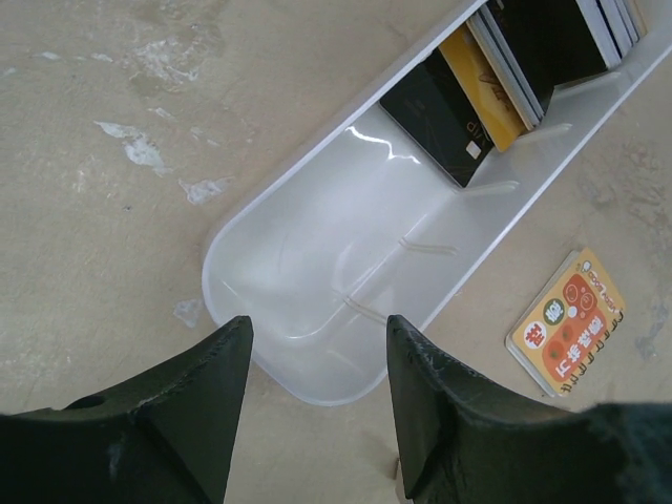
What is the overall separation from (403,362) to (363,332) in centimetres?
12.3

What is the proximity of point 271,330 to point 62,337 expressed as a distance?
11.2 centimetres

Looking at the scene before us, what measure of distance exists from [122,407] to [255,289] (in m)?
0.18

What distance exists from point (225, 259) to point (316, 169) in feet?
0.26

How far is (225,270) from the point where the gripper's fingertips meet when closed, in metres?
0.11

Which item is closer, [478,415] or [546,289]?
[478,415]

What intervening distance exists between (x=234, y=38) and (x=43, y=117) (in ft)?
0.35

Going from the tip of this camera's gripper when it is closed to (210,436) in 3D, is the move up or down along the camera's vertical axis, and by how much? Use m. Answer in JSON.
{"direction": "down", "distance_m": 0.018}

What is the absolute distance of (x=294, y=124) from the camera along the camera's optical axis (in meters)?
0.25

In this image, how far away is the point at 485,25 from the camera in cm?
25.3

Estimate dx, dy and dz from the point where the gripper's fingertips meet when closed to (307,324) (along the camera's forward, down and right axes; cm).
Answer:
(11.4, 2.0, -1.4)

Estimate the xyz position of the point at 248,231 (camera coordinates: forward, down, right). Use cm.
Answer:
(24.1, -1.4, -5.5)

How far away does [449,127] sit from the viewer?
0.28m

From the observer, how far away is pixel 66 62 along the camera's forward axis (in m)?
0.20

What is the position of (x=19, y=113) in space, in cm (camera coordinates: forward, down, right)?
(19.9, -7.0, -15.8)

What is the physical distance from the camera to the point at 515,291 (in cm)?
32.5

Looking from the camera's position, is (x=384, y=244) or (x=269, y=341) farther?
(x=384, y=244)

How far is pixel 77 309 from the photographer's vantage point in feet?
0.71

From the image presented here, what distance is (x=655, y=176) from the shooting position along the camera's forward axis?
14.74 inches

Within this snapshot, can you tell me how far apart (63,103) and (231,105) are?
0.274ft

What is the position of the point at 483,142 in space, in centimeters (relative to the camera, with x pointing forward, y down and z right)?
(28.6, -8.0, 10.0)

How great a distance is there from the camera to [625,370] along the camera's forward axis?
384mm

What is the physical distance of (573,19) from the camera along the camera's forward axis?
25.5 cm

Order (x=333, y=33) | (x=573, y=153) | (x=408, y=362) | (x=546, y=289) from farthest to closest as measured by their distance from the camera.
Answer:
1. (x=546, y=289)
2. (x=333, y=33)
3. (x=573, y=153)
4. (x=408, y=362)

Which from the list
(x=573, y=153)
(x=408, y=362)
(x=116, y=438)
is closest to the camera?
(x=116, y=438)

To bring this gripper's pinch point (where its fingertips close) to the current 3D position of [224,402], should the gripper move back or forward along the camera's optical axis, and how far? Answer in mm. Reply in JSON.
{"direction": "back", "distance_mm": 41}
